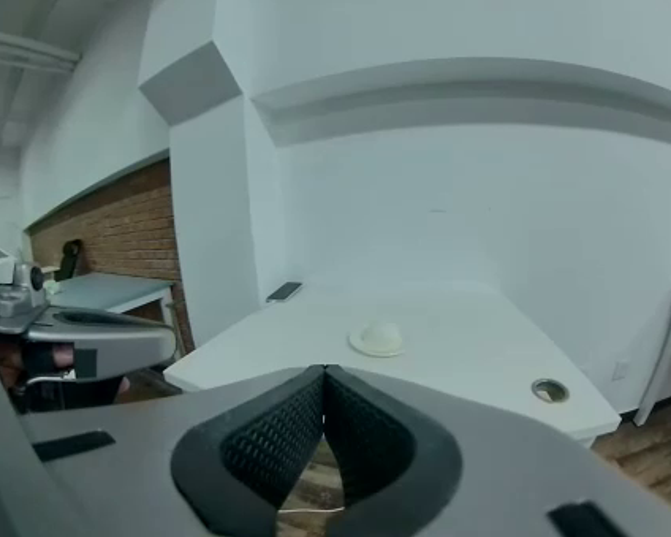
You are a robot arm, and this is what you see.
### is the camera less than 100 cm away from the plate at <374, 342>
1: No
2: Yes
2: Yes

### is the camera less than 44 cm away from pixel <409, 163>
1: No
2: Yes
1: No

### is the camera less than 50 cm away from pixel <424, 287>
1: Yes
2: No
2: No

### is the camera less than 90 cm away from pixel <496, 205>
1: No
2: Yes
2: Yes

